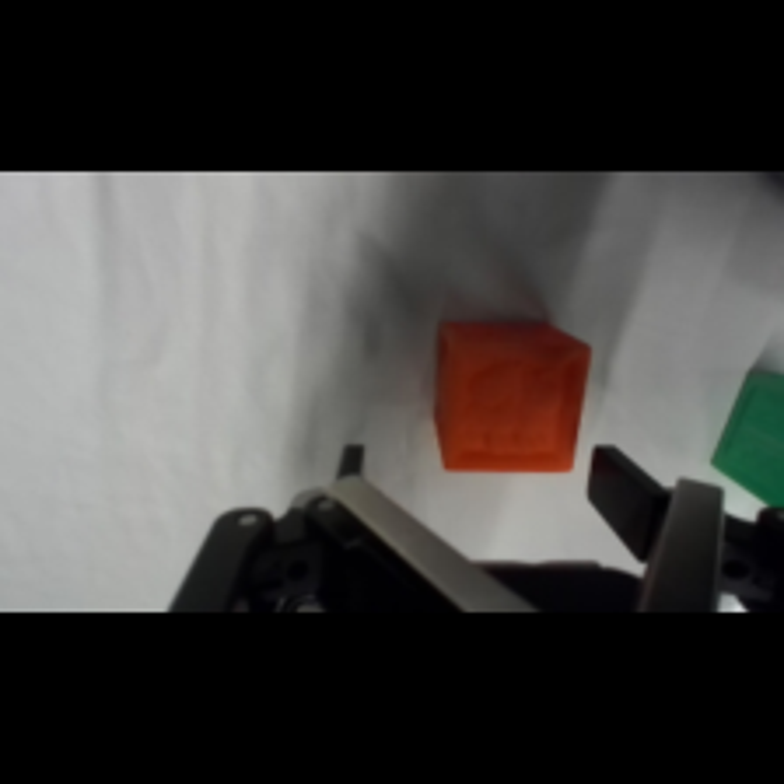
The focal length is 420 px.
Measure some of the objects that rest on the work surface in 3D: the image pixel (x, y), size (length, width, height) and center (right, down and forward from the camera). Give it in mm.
red cube: [509, 397], [57, 57, 50], [50, 0, 195] mm

